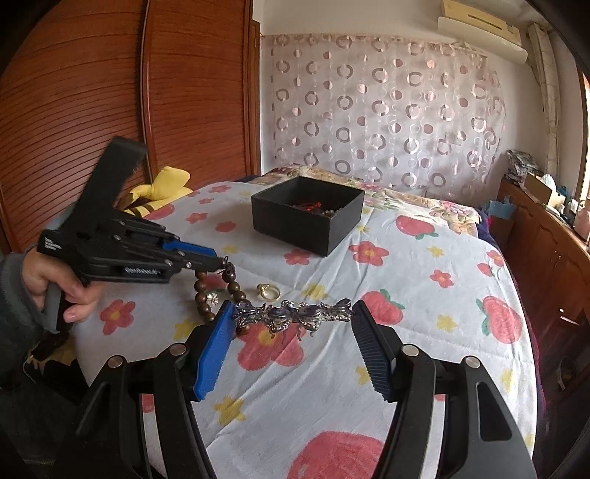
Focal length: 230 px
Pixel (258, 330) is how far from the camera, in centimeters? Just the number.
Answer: 19.8
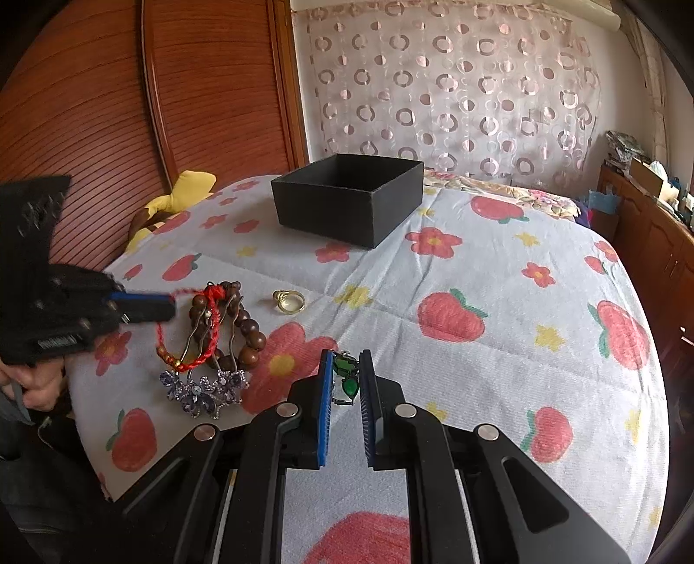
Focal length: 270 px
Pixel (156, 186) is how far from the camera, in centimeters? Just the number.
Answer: 72.0
